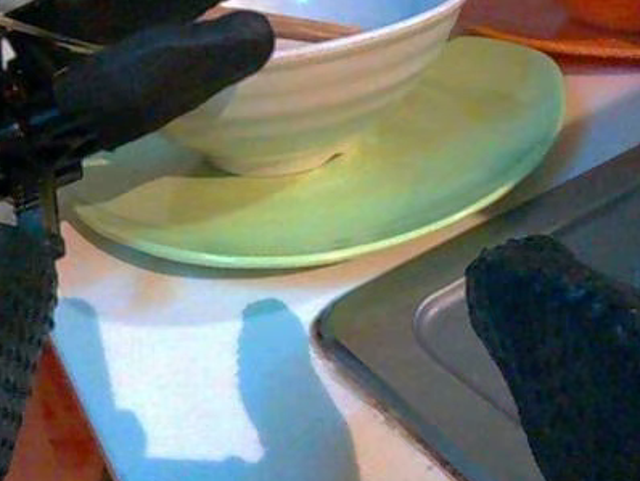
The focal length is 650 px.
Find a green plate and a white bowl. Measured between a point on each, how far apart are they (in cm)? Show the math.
Green plate: pixel (480, 121), depth ≈ 26.0 cm
White bowl: pixel (280, 123), depth ≈ 21.8 cm
Gap in the image plane ≈ 8.4 cm
Depth gap = 26.0 - 21.8 = 4.2 cm
Distance = sqrt(gap in the image plane^2 + depth gap^2) = sqrt(8.4^2 + 4.2^2) = 9.4 cm
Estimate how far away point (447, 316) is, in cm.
18.4
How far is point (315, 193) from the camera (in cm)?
23.9
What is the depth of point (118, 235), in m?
0.231
